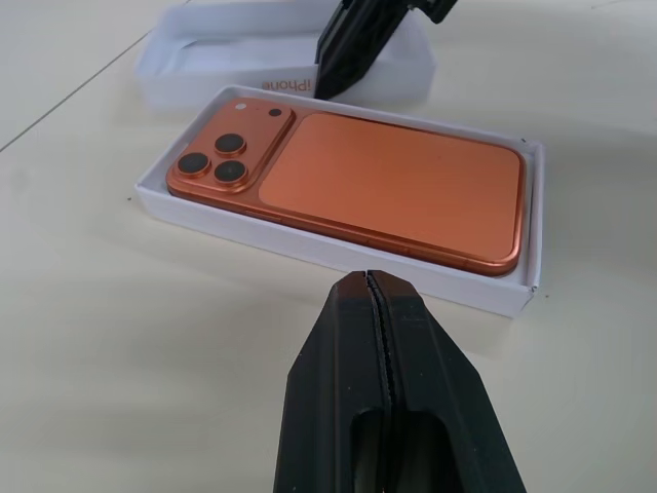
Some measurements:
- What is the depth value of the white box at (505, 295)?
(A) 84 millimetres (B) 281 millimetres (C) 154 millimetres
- (C)
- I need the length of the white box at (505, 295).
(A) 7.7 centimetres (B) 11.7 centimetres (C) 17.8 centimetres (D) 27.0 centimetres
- (C)
